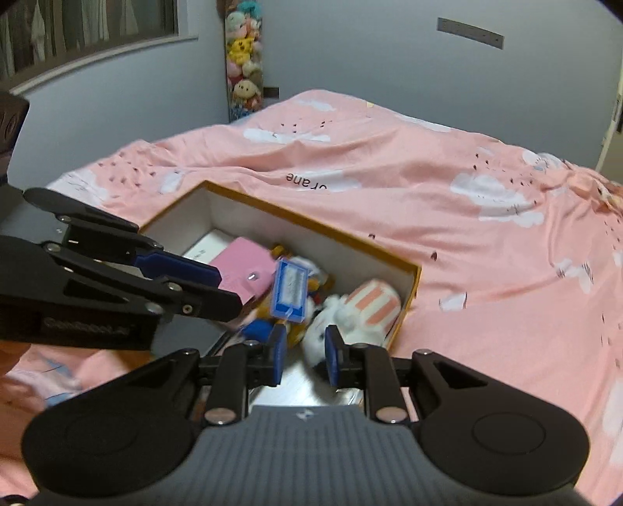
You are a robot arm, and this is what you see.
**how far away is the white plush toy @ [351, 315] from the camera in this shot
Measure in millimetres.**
It's about 279 mm away.

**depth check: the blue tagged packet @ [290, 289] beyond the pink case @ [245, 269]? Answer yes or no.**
No.

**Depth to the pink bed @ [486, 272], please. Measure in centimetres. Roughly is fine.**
Maybe 40 cm.

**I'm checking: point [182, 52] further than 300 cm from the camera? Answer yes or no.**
No.

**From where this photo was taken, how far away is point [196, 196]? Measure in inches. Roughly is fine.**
Somewhere near 15 in.

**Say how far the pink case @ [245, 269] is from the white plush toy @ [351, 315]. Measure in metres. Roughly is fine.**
0.14 m

